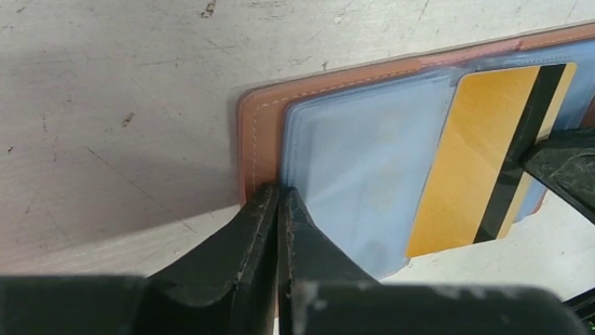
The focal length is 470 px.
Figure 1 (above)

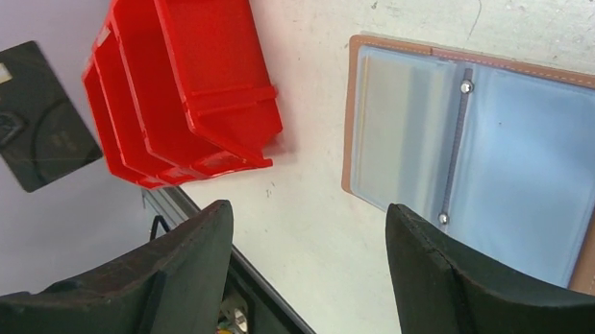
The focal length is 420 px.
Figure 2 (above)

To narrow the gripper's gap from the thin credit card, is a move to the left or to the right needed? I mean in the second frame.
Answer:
left
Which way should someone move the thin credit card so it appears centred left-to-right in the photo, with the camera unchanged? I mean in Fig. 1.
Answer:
left
